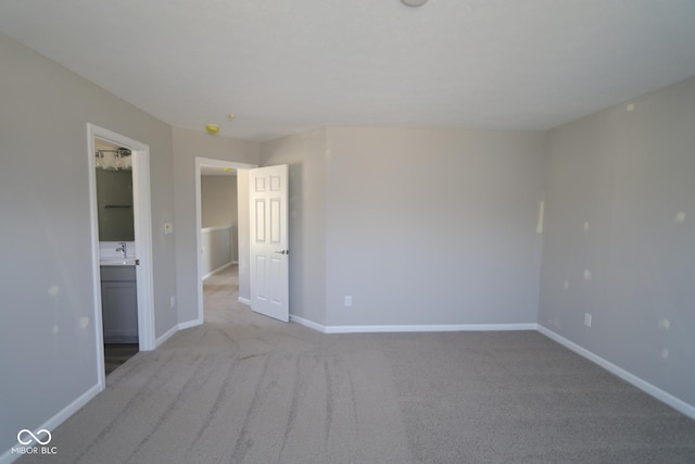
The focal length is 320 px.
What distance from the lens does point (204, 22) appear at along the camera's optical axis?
1.66m

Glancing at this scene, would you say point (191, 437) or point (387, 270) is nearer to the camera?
point (191, 437)

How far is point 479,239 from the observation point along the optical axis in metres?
3.85

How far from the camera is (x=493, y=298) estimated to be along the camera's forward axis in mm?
3924

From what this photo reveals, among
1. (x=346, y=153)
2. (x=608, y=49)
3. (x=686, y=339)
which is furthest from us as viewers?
(x=346, y=153)

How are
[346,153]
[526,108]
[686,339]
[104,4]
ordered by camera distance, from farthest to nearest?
[346,153], [526,108], [686,339], [104,4]

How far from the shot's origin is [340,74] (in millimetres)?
2271

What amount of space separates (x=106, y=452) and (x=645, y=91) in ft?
15.3

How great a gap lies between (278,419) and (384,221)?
7.61 ft

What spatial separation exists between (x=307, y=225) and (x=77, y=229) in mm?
2218

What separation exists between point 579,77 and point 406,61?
134cm

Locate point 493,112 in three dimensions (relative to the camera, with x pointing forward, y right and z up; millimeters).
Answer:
(3129, 1444, 1181)

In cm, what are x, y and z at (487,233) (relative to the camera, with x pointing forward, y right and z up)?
(385, 170, -1)

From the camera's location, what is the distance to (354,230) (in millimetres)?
3764

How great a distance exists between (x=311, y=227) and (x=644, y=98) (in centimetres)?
338

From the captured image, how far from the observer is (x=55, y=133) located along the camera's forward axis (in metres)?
2.11

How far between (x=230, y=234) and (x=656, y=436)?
867 centimetres

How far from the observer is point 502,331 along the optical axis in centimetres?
390

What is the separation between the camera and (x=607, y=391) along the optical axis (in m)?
2.60

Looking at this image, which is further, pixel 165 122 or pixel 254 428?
pixel 165 122

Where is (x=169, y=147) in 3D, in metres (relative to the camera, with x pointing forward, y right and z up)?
(3.64, -2.04, 0.98)

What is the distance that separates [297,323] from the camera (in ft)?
13.6

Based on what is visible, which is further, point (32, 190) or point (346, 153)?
point (346, 153)
